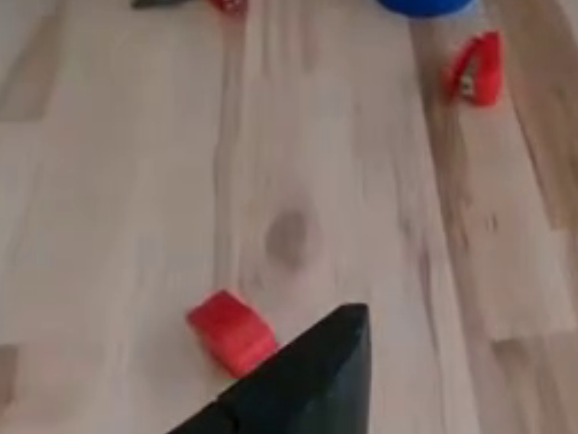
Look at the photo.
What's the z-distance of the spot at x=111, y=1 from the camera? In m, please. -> 0.448 m
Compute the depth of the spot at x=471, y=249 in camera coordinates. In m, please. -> 0.298 m
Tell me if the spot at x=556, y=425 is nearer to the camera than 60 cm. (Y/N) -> Y
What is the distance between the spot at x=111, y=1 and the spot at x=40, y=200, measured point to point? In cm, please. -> 15.1 cm
